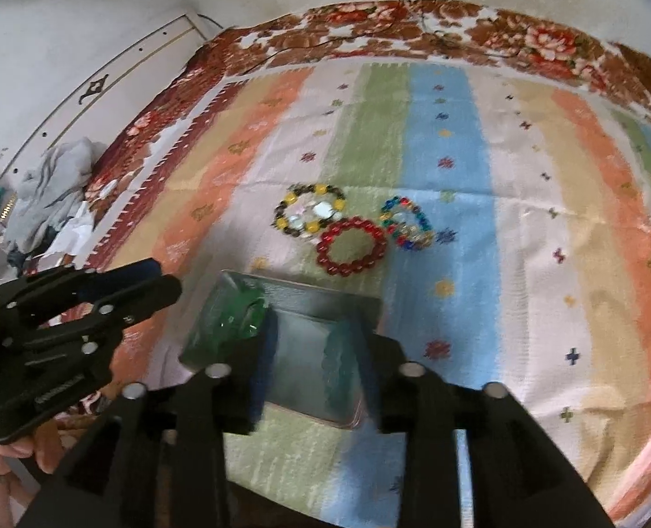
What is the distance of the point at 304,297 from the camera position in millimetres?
228

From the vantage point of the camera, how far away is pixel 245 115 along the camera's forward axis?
50.0 centimetres

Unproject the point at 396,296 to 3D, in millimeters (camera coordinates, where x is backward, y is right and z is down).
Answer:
(-261, 67, 31)

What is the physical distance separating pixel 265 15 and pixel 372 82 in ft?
2.623

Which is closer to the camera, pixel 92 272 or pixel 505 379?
pixel 92 272

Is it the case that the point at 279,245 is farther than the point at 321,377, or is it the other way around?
the point at 279,245

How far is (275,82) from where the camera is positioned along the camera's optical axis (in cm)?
55.8

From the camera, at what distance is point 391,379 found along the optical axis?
80 mm

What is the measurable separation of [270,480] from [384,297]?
0.659ft

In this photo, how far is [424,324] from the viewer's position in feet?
0.785

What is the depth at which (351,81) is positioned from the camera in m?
0.490

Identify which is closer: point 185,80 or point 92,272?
point 92,272

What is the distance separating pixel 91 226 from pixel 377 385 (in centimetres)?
59.3

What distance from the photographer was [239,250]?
324 millimetres

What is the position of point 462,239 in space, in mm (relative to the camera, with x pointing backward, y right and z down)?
(-272, 143, -24)

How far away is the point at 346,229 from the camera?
311 mm

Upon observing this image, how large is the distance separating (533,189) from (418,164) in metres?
0.158
